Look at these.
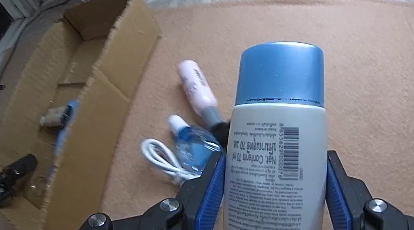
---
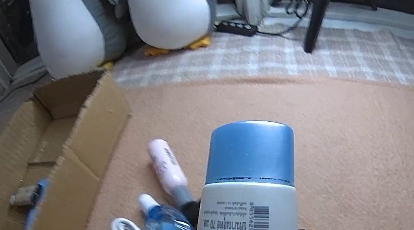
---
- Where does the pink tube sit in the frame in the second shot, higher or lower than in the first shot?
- Lower
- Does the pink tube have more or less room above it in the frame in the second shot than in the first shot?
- More
